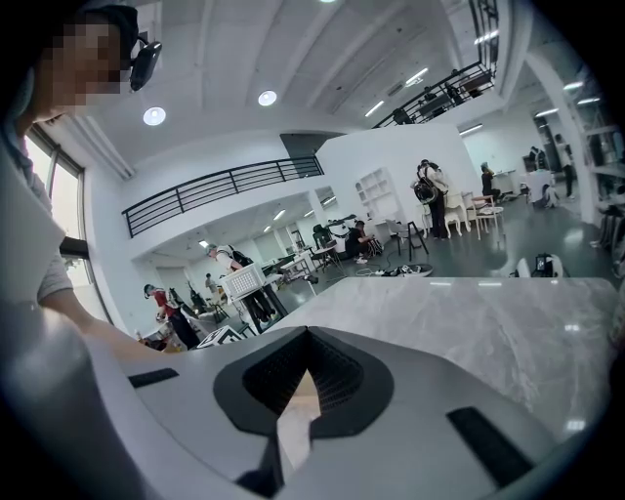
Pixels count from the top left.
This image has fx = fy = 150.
Need depth of the spot at [432, 182] from the camera.
2.02 m
how much further back is the spot at [321, 166] compared to the spot at [368, 262]
1.73 m
depth from camera for the spot at [251, 153]
3.84 m
I'm checking: the spot at [261, 191] further than 2.1 m from the camera? (yes/no)
Yes
